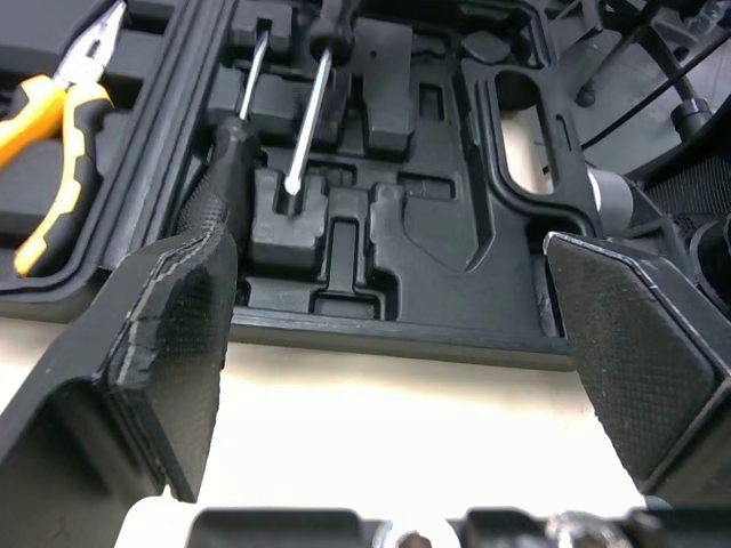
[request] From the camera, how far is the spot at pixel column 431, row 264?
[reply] ~18.1 centimeters
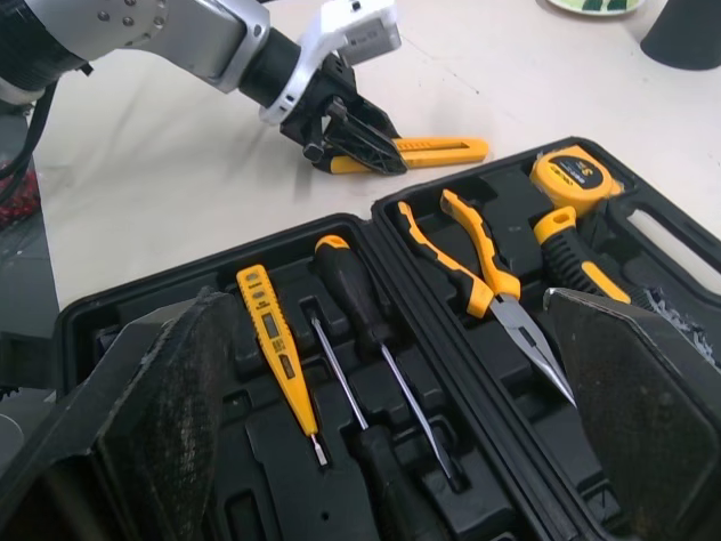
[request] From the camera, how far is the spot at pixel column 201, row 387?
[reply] ~7.6 centimeters
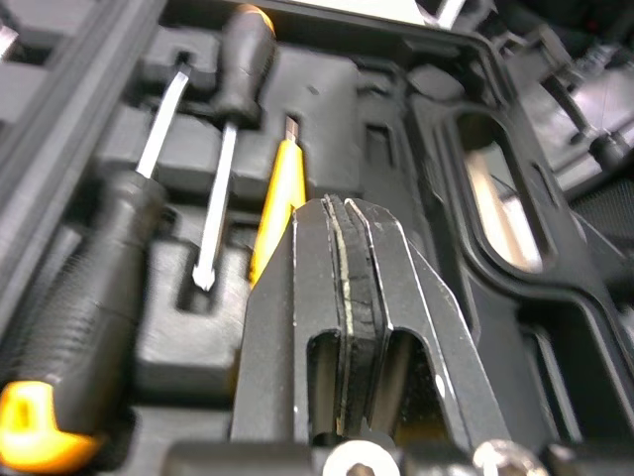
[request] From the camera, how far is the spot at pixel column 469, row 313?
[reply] ~12.6 centimeters
